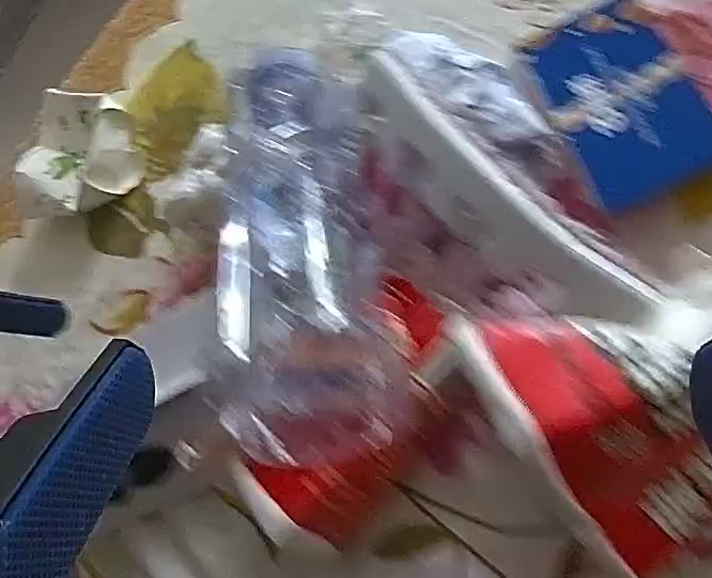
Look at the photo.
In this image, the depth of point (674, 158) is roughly 7.9in.
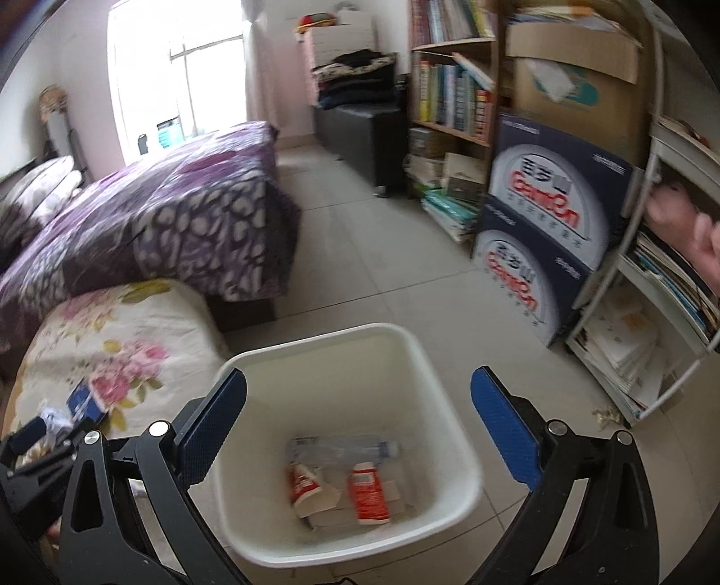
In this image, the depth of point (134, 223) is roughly 16.0in.
